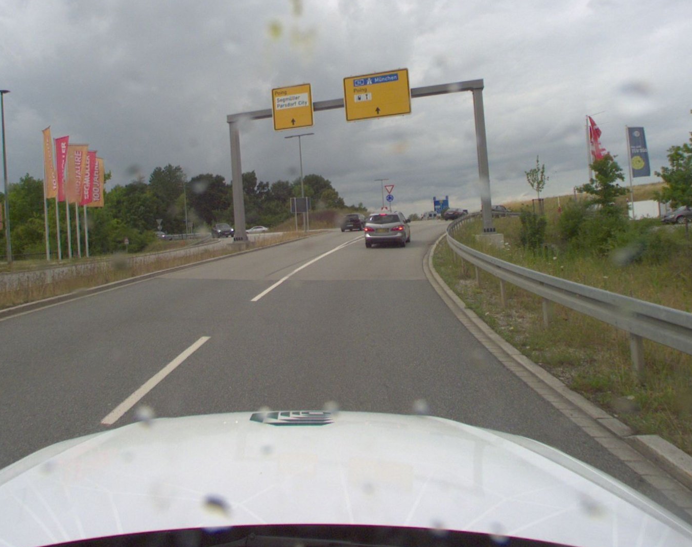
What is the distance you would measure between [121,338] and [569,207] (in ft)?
112

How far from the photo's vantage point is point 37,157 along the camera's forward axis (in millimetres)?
26425

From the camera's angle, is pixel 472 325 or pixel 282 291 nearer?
pixel 472 325

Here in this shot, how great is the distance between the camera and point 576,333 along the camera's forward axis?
6551 millimetres

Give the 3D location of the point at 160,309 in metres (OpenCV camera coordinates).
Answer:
(-3.36, 0.64, 8.62)

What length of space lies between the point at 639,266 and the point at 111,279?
2334cm

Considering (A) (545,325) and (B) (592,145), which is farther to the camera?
(B) (592,145)

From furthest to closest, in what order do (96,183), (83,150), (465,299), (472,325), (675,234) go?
(96,183) > (83,150) > (675,234) > (465,299) > (472,325)

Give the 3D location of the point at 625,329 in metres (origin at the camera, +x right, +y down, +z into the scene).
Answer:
(2.42, 0.46, 4.82)

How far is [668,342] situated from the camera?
13.9ft

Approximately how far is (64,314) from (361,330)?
513 cm

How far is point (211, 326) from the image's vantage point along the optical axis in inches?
291

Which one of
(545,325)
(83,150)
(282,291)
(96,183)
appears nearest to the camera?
(545,325)

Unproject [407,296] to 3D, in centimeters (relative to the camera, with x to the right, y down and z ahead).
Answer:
(112, 42, 1002)

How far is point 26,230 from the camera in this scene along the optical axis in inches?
1945

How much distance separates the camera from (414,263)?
1606 centimetres

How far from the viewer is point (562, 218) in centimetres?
3421

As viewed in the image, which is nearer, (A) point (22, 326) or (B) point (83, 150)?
(A) point (22, 326)

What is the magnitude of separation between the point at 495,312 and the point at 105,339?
19.3 feet

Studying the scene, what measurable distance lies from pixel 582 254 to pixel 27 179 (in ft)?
186

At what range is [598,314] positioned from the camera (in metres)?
5.31

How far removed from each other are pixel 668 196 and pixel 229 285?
17577 mm

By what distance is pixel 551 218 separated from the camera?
39.1m
